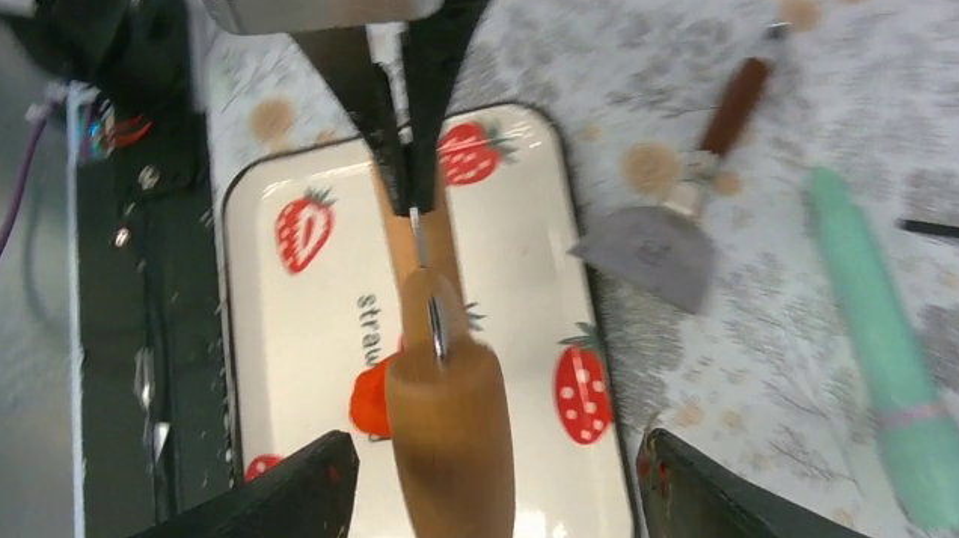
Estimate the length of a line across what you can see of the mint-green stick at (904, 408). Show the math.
Actual span ≈ 23.1 cm
Edge pixels: (807, 189), (958, 528)
Span in the image = sqrt((958 - 807)^2 + (528 - 189)^2) = 371 px
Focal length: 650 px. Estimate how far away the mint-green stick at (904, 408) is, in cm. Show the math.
Distance = focal length * actual span / span in the image = 650 * 23.1 / 371 = 40.5 cm
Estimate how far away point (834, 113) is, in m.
0.453
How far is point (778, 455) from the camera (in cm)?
41.4
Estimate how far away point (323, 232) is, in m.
0.495
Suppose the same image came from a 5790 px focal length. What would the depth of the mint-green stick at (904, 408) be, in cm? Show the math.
Distance = focal length * actual span / span in the image = 5790 * 23.1 / 371 = 360.5 cm
